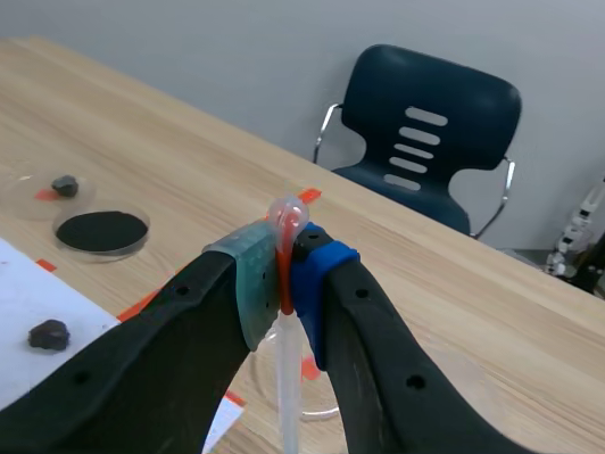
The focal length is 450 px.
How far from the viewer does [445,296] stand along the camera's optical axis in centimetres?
48.6

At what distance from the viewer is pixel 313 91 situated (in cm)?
127.8

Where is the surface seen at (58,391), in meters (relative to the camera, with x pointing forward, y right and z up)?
(0.062, -0.033, -0.023)

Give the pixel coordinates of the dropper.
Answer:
(289,399)

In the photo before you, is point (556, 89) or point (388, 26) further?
point (556, 89)

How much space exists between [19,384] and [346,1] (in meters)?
1.108

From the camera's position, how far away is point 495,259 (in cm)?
56.1

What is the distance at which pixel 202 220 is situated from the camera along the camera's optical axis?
51.1 cm

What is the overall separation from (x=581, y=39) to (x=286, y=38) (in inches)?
33.45

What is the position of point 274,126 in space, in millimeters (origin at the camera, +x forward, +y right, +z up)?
(1343, -82, 299)

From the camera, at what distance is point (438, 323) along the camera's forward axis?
1.474 ft

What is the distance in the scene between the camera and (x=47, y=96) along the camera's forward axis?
679 millimetres

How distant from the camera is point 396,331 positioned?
0.247ft

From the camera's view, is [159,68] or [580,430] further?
[159,68]

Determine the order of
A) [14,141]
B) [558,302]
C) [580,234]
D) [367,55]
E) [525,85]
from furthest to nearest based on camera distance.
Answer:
[580,234] → [525,85] → [367,55] → [14,141] → [558,302]

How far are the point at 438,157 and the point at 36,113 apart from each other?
96.6 cm

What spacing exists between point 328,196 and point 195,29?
2.557ft

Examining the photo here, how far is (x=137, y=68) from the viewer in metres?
1.207
